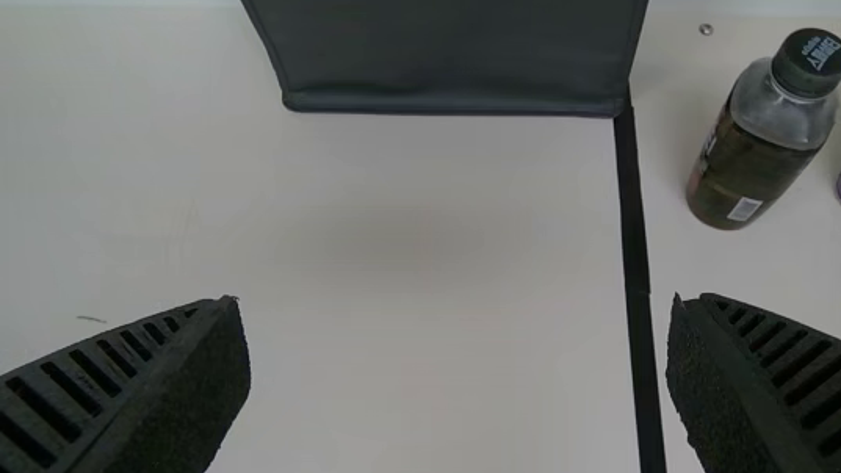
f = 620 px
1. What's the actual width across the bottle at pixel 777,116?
6.5 cm.
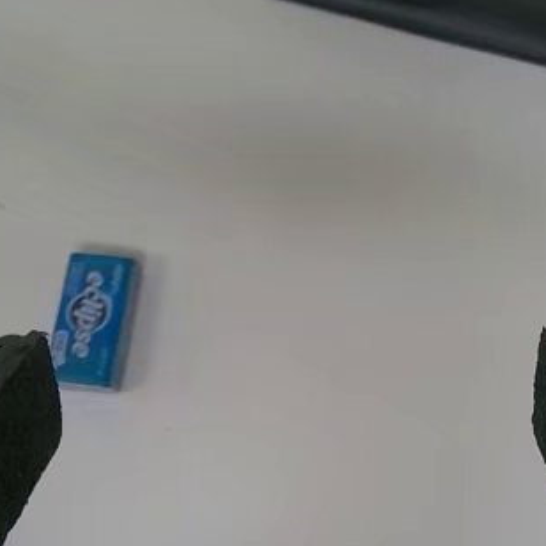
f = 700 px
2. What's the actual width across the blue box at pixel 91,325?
4.0 cm.
